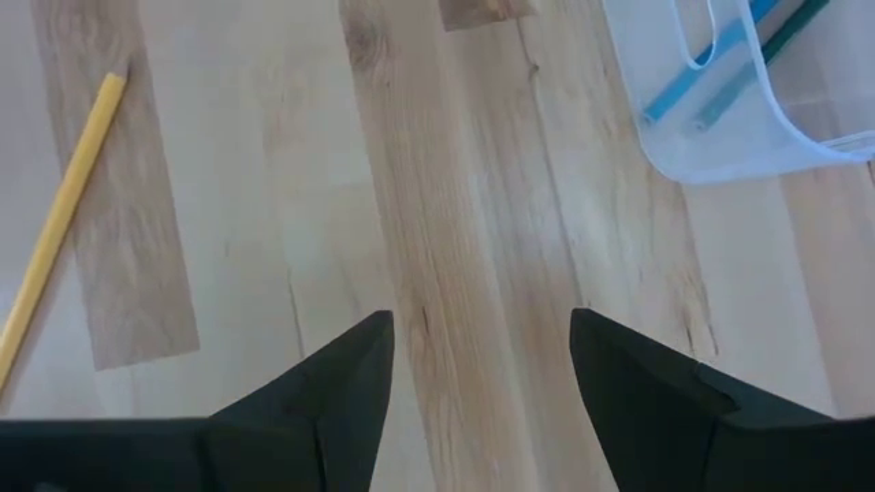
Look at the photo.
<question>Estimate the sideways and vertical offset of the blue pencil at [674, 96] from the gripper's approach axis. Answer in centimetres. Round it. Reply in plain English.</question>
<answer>It's 9 cm right and 5 cm up in the gripper's frame.</answer>
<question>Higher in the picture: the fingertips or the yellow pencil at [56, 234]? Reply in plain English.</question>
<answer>The yellow pencil at [56, 234] is higher in the picture.</answer>
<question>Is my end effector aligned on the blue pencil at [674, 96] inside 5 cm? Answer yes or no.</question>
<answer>no</answer>
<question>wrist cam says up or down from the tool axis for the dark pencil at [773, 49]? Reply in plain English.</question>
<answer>Up, toward the dark pencil at [773, 49].</answer>
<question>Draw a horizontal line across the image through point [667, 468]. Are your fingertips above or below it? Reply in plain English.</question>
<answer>In the image, the fingertips are above point [667, 468].</answer>
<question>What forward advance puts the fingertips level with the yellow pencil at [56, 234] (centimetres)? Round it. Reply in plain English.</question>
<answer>Approximately 8 cm.</answer>
